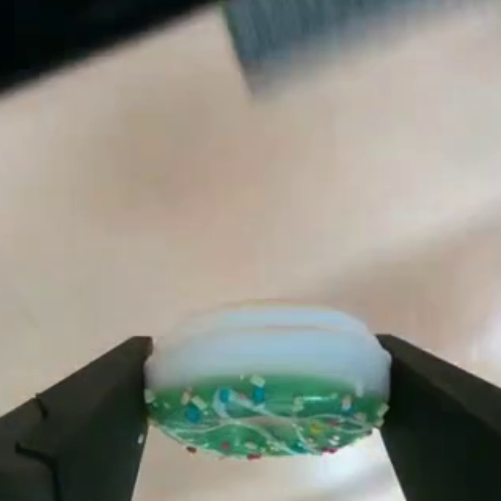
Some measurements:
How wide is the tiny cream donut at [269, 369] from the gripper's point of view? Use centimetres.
2.8
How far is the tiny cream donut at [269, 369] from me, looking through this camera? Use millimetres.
81
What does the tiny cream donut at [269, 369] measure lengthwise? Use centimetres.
4.2
